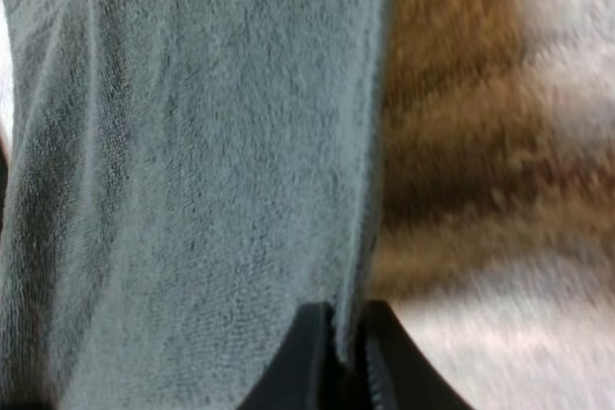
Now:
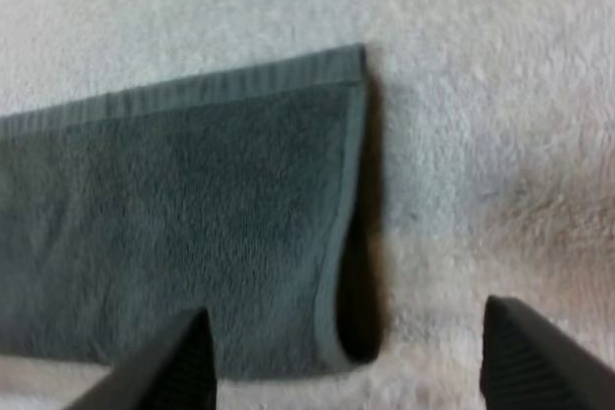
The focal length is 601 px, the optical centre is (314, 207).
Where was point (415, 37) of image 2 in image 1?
out of view
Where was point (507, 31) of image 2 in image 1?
out of view
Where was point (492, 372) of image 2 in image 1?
on the gripper
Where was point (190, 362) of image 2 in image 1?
on the gripper
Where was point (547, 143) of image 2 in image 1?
out of view
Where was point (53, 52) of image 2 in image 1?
out of view
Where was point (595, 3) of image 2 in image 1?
out of view
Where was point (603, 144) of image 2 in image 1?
out of view
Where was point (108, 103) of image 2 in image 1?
out of view
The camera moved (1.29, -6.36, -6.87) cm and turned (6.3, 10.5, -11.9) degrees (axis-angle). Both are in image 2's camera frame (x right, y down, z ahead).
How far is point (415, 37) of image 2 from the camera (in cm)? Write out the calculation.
In image 1: out of view, so can't triangulate
Depth ≈ 23.9 cm
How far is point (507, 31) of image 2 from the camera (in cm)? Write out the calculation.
In image 1: out of view, so can't triangulate
Depth ≈ 22.1 cm
